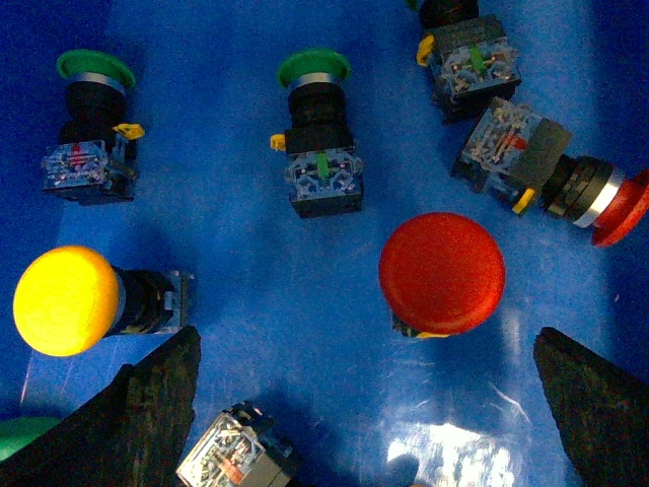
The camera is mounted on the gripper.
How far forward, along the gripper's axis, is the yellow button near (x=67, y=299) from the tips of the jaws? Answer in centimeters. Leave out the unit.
3
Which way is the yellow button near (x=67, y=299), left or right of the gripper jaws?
left
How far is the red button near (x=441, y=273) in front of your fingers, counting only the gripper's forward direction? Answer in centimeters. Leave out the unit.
2
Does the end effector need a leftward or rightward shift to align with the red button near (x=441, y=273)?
right
